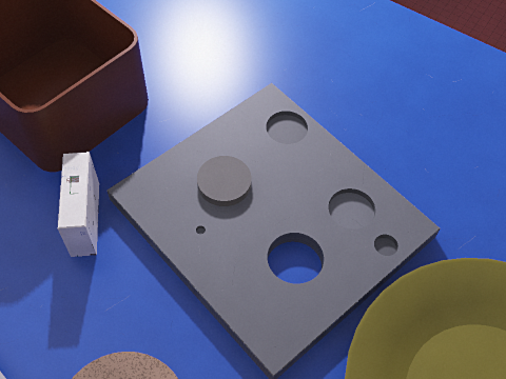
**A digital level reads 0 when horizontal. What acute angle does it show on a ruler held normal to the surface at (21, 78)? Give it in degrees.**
90 degrees

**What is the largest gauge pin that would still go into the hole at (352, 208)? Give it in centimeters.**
4 cm

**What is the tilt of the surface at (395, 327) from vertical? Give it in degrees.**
60 degrees

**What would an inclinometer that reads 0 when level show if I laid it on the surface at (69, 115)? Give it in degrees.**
90 degrees

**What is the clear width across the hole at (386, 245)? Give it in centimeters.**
2 cm

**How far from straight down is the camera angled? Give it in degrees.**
33 degrees

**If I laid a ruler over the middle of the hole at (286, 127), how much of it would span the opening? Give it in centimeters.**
3 cm

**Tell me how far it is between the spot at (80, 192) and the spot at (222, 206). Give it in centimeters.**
10 cm

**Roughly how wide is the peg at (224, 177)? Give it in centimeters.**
4 cm

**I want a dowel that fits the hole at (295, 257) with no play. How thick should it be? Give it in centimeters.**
4 cm

